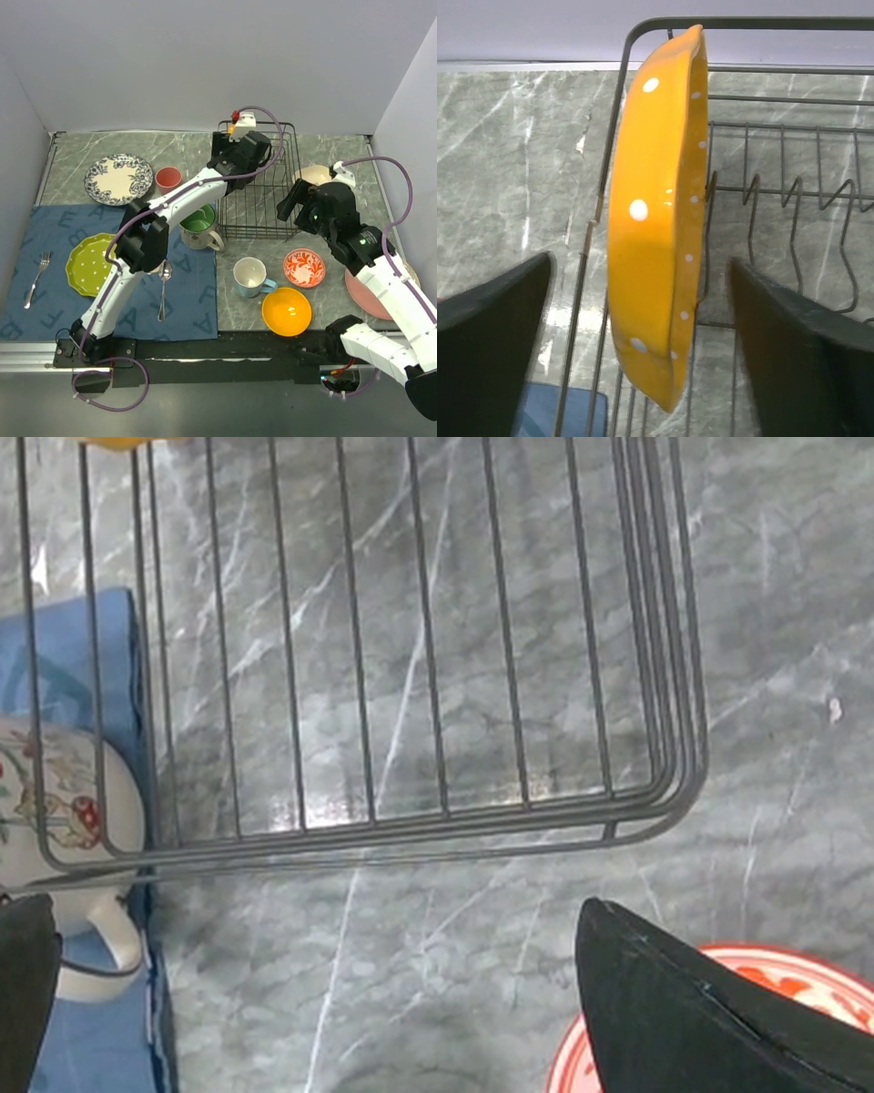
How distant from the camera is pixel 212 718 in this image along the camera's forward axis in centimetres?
40.6

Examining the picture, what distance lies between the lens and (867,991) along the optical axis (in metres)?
0.263

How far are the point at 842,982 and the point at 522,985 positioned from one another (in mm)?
119

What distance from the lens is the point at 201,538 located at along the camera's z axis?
417 millimetres

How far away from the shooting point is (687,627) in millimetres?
343

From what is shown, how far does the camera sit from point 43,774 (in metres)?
0.349

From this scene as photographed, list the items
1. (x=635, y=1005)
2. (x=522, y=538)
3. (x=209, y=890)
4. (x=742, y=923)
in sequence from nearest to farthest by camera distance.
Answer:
(x=635, y=1005) → (x=742, y=923) → (x=522, y=538) → (x=209, y=890)

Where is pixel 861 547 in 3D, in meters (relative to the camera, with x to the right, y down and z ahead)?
(0.143, -0.074, 0.327)

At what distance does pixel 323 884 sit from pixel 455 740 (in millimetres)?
83

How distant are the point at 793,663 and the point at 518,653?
98 millimetres

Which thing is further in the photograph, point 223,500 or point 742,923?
point 223,500

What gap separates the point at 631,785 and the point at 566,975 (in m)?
0.075

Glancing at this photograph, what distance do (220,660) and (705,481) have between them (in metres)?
0.209

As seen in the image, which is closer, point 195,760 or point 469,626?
point 469,626

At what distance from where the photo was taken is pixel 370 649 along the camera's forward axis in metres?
0.383

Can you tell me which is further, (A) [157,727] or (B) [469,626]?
(A) [157,727]

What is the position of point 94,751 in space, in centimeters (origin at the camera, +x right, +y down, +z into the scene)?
(-15.3, -0.6, 39.4)

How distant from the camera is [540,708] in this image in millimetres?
357

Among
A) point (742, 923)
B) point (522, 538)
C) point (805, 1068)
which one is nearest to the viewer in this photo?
point (805, 1068)

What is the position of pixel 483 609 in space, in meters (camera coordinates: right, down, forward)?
(0.017, -0.061, 0.369)

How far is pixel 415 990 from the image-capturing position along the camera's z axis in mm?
362

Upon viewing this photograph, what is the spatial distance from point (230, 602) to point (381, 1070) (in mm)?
215

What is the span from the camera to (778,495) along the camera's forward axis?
337 mm
